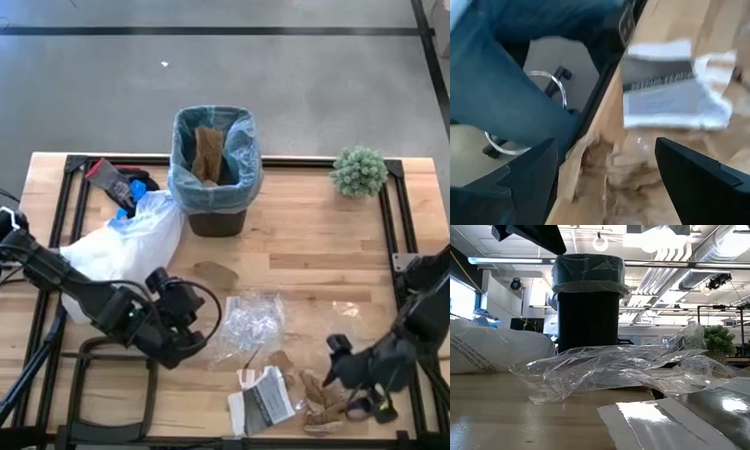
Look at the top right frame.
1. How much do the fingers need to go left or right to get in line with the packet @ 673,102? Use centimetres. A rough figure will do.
Right: 9 centimetres
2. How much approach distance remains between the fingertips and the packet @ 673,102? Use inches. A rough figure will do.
About 5 inches
